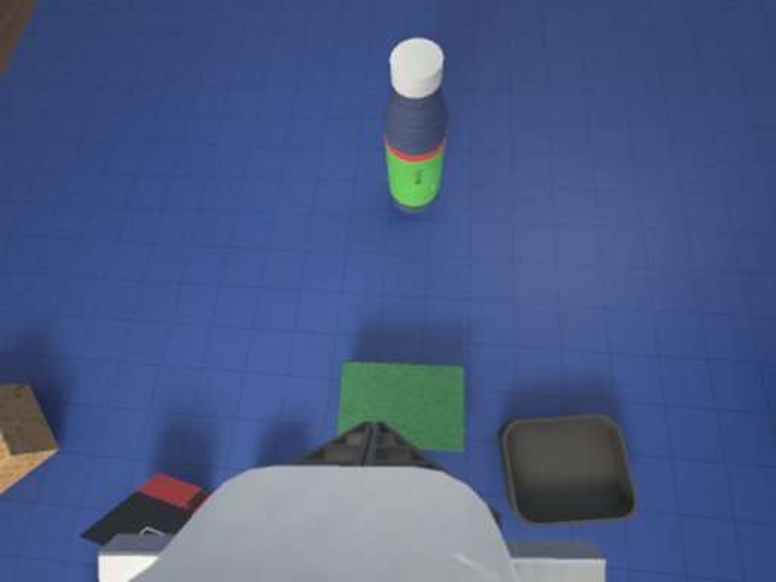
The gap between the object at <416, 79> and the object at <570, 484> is 7.5in.
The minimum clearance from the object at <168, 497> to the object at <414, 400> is 4.3in.
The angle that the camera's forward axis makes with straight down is 17°.
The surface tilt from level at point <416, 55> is 0°.
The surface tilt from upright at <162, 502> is 25°.
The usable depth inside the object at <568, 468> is 0.6in.
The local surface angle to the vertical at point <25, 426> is 0°.
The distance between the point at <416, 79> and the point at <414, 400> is 8.2in.
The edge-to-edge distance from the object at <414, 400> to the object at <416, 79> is 5.5in.
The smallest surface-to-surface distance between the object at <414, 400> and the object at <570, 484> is 1.1in.
